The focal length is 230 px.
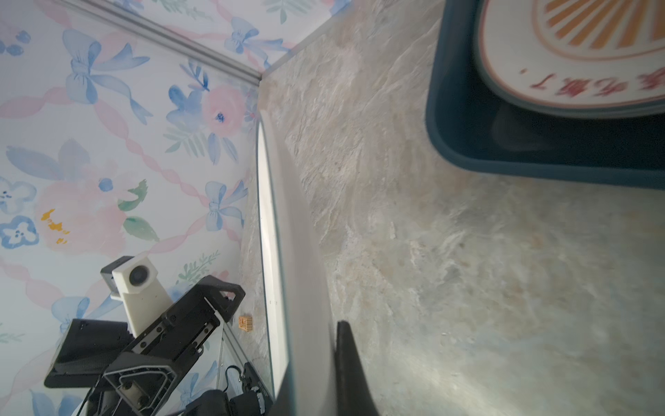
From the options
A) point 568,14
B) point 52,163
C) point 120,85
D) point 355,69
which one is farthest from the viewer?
point 120,85

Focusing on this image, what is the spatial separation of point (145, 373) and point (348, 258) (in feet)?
0.861

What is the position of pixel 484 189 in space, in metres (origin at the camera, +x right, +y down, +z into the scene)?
(0.162, -0.017, 0.221)

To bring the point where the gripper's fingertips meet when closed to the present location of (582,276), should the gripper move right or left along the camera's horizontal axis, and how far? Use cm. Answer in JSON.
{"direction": "right", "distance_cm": 19.7}

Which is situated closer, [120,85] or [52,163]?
[52,163]

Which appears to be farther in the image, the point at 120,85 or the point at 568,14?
the point at 120,85

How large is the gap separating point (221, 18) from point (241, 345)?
2.504ft

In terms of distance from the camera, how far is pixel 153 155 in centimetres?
61.5

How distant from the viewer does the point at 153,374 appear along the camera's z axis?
0.233m

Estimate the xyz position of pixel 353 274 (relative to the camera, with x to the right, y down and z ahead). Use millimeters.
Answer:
(56, 92, 345)

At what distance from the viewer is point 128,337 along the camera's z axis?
0.310 m

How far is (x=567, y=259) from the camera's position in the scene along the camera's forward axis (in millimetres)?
176

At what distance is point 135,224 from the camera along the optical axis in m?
0.603

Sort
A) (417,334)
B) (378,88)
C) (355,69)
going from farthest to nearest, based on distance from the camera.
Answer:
(355,69)
(378,88)
(417,334)

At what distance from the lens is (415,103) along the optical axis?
286 mm

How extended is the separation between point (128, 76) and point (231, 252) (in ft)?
1.681

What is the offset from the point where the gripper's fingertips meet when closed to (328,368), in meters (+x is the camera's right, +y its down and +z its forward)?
(0.005, -0.007, -0.027)

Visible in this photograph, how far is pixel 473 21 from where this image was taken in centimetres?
20.1

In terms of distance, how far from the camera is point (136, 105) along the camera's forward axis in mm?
587

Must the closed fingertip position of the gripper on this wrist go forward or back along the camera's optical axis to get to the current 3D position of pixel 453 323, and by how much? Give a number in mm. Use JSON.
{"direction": "forward", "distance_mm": 139}

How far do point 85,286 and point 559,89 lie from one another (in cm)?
85.6

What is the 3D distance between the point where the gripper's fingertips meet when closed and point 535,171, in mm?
158

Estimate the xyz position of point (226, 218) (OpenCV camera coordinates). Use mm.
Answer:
(-280, 32, 743)

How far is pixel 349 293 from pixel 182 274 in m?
0.554

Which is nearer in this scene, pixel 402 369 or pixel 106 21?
pixel 402 369

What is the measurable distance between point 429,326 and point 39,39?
2.817ft

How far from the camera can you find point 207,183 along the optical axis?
0.702 m
